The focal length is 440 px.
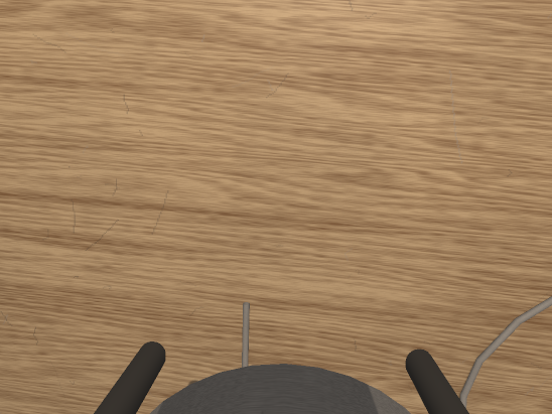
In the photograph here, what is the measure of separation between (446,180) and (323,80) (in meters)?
0.081

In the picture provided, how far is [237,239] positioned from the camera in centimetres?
24.2

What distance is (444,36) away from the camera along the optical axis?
21.2 centimetres

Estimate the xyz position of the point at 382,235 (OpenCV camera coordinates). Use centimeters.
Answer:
(5.7, 1.5, 23.4)

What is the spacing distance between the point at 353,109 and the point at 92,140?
0.139 m

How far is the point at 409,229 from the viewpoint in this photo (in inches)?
9.15

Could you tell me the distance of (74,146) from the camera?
0.240 m

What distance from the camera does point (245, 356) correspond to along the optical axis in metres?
0.253

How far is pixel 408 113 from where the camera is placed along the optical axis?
0.220 meters

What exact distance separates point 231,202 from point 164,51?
84mm

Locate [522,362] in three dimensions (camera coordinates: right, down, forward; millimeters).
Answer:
(136, 86, 242)

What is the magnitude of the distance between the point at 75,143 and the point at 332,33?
14.7 centimetres

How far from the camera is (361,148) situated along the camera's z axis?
22.6 centimetres

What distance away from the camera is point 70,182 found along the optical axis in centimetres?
24.4

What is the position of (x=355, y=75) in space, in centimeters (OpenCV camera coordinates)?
(3.9, -6.5, 21.9)

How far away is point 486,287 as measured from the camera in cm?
23.5
